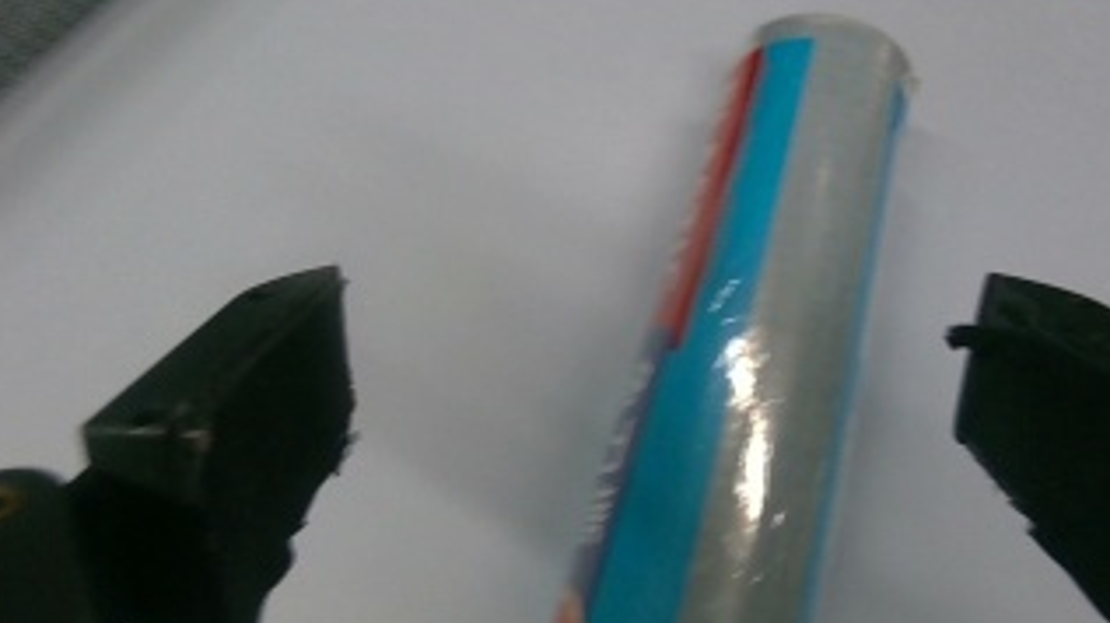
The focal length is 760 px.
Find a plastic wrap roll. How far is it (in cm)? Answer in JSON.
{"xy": [688, 603], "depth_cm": 16.0}
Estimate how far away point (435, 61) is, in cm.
29.7
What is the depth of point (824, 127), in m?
0.212
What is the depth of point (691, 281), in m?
0.199
